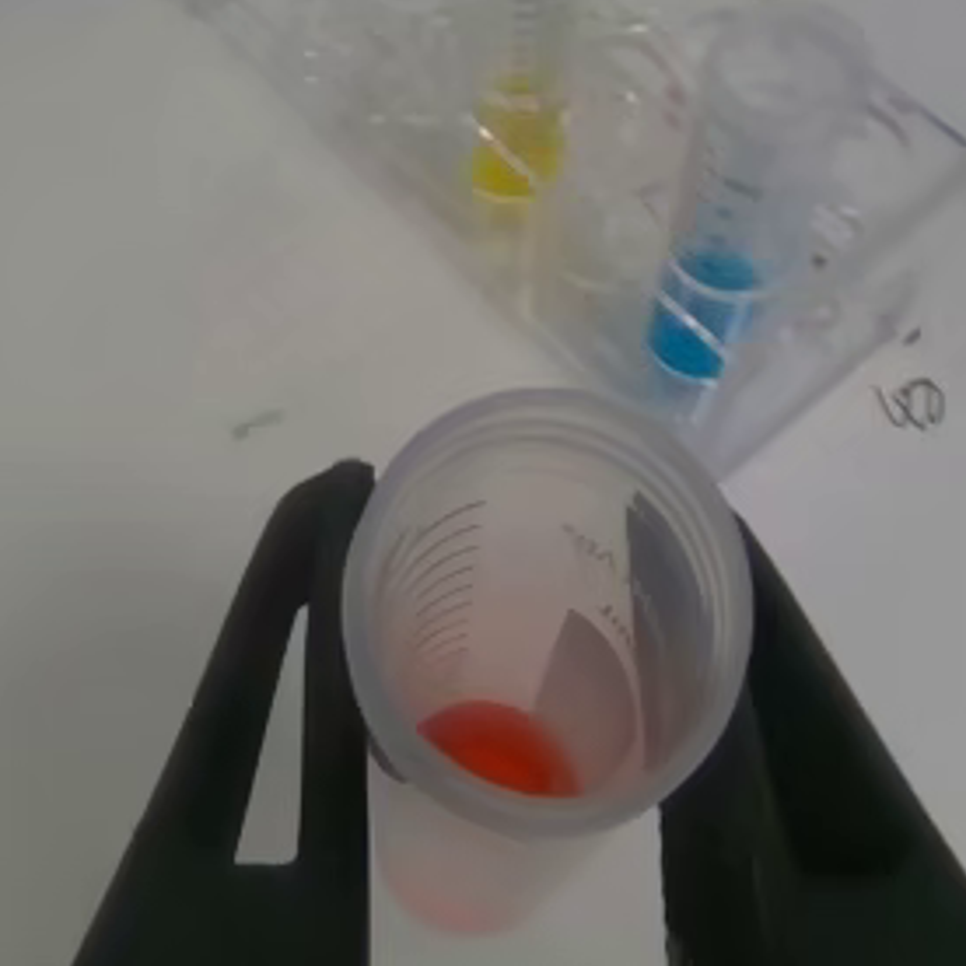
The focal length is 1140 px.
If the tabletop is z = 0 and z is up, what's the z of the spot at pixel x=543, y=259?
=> 0.0 cm
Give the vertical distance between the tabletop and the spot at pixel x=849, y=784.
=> 20.7 cm
